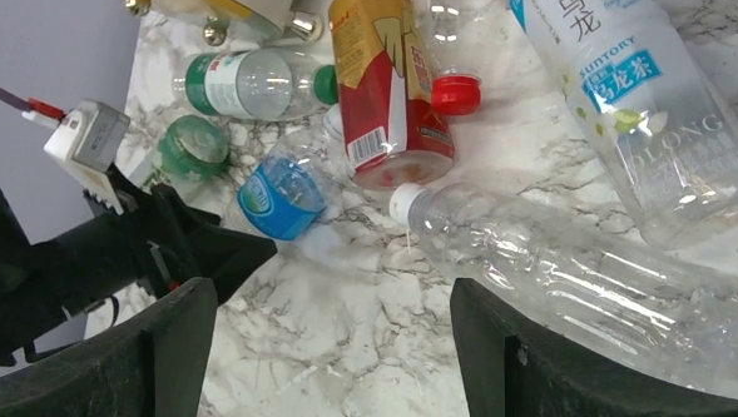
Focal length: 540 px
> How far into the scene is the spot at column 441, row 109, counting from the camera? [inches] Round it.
14 in
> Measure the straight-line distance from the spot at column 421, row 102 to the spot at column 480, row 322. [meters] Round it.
0.27 m
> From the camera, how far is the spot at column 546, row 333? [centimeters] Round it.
10 cm
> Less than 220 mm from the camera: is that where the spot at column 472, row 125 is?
no
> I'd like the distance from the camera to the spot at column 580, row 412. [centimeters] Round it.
7 cm
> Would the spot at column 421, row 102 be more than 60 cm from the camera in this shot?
no
